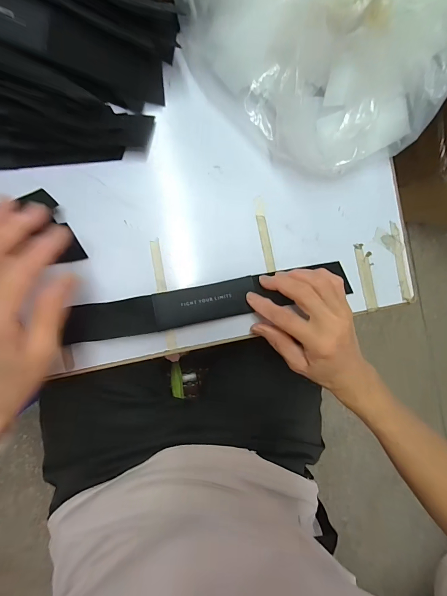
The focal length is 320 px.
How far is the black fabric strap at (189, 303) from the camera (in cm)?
32.7
